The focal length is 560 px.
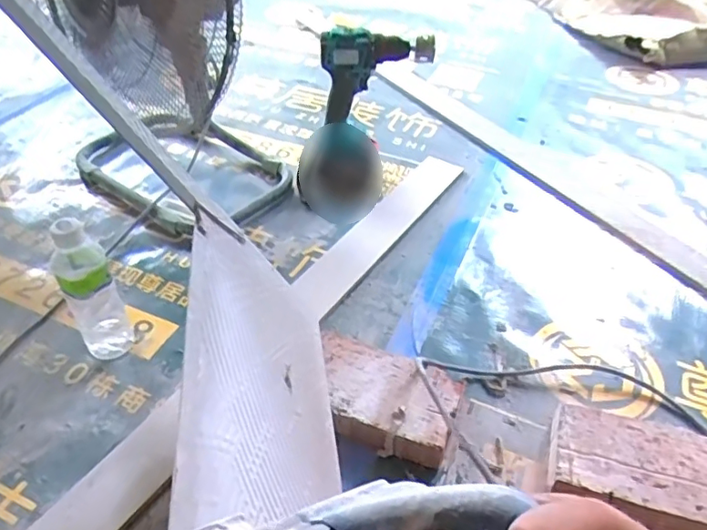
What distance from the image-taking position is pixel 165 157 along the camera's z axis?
0.514m

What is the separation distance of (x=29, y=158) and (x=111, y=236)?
0.339 metres

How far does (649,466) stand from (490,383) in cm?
19.4

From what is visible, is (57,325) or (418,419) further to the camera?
(57,325)

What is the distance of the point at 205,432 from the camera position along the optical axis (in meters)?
0.398

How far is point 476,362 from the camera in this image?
0.739 meters

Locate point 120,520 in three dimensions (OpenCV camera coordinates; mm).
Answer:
(-237, 260, 574)

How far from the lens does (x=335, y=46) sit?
0.838 m

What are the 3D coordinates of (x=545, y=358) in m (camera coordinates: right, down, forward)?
(0.257, 0.125, 0.754)

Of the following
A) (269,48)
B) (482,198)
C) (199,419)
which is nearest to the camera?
(199,419)

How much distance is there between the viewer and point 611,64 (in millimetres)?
1472

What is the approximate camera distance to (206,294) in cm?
48.3

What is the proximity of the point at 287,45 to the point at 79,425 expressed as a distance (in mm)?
1084

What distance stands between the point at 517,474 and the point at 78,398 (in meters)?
0.524

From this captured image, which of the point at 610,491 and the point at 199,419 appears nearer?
the point at 199,419

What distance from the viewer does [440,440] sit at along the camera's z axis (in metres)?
0.610

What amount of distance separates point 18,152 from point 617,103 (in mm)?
1298

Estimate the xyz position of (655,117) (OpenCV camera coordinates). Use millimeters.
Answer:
(701, -344, 1307)

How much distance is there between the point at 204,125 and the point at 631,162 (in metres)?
0.849

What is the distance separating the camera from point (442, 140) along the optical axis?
114.0 cm

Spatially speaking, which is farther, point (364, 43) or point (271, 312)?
point (364, 43)

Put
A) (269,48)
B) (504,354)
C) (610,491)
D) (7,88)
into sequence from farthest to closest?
(269,48), (7,88), (504,354), (610,491)

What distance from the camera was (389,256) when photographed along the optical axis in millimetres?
897
